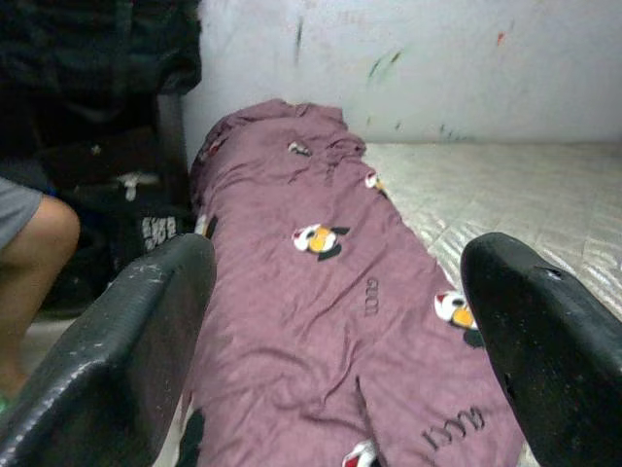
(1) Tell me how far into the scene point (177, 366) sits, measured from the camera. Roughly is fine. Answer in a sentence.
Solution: In camera coordinates, point (177, 366) has a depth of 3 inches.
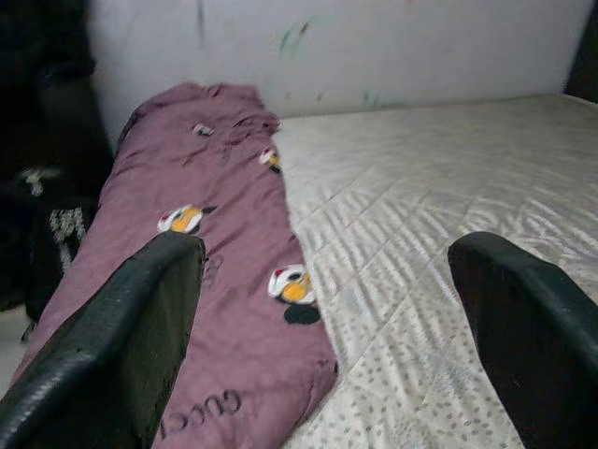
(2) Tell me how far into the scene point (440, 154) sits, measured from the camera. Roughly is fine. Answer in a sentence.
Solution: In camera coordinates, point (440, 154) has a depth of 43 inches.
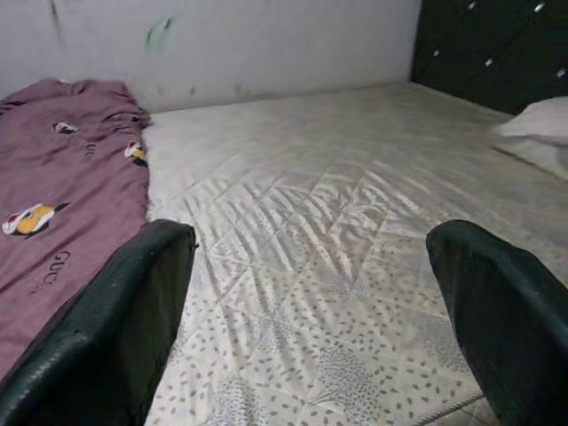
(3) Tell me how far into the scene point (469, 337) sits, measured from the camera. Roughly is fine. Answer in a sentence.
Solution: In camera coordinates, point (469, 337) has a depth of 3 inches.
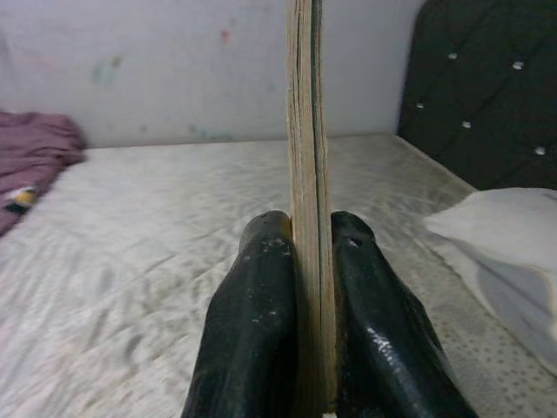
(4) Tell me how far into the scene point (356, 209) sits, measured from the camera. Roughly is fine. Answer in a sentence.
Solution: In camera coordinates, point (356, 209) has a depth of 37 inches.
